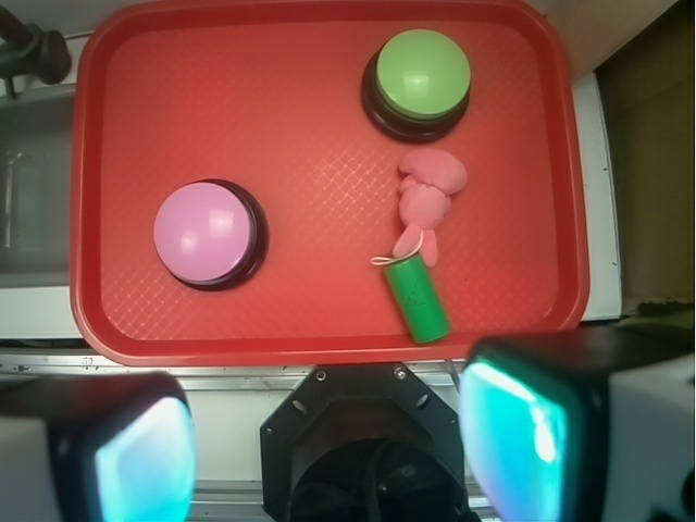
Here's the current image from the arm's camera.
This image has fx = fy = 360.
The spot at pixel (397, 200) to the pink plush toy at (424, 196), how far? I'd say 3.6 centimeters.
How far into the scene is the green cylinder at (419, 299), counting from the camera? Approximately 25.7 centimeters.
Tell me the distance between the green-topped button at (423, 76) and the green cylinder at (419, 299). About 16.3 centimeters, straight-line.
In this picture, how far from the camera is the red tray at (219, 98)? Looks like 28.9 centimeters.
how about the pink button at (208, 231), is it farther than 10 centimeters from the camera Yes
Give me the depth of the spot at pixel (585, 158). It's about 29.8 centimeters away.
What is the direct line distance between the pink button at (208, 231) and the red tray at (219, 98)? Best guess: 11.9 centimeters.
